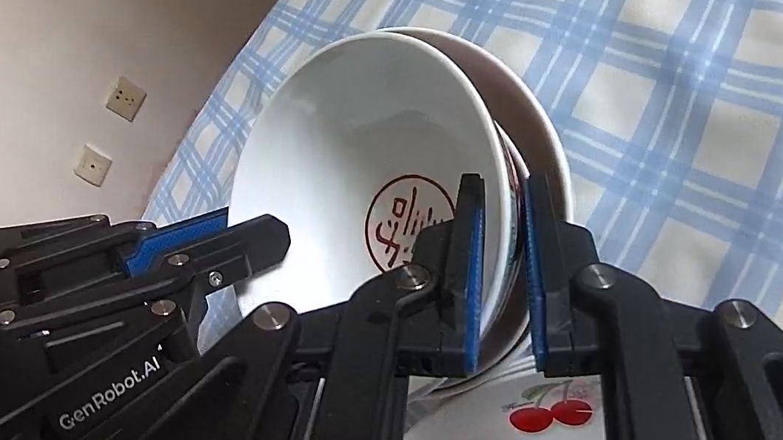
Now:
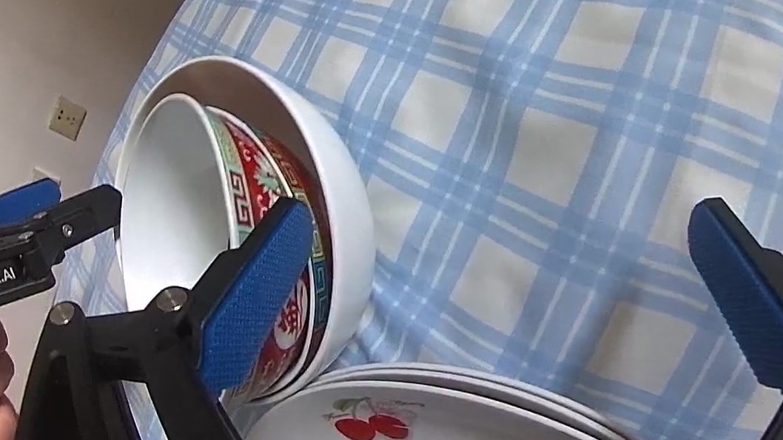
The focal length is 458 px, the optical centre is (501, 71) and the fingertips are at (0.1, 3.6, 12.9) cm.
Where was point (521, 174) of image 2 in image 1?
[709, 160]
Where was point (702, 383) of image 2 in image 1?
out of view
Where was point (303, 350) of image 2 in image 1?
[493, 337]
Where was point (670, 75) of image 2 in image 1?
out of view
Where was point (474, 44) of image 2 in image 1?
[658, 40]
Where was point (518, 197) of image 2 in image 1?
[706, 181]
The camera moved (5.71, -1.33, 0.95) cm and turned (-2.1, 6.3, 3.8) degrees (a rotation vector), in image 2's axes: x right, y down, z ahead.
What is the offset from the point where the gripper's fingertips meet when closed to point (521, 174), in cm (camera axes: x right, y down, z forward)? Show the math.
Match in image 1: (709, 160)
Lens distortion: too large to triangulate
Estimated depth ≈ 15.9 cm
Right of the camera = (x - centre x) · depth / focal length = (521 - 501) · 15.9 / 458 = 0.7 cm
Down from the camera = (y - centre y) · depth / focal length = (174 - 71) · 15.9 / 458 = 3.6 cm
From the fingertips = (right, down, depth) - fingertips = (0.7, 3.6, 15.9) - (0.1, 3.6, 12.9) = (0.6, 0.0, 3.0) cm
Between the fingers? no
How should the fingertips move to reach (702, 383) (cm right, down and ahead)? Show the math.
Match in image 1: out of view, so can't triangulate
Estimated depth ≈ 11.0 cm
Right of the camera ≈ 6.4 cm
Down from the camera ≈ 10.0 cm
From the fingertips = (right, down, depth) - fingertips = (6.4, 10.0, 11.0) - (0.1, 3.6, 12.9) = (6.3, 6.4, -1.9) cm
Between the fingers? no
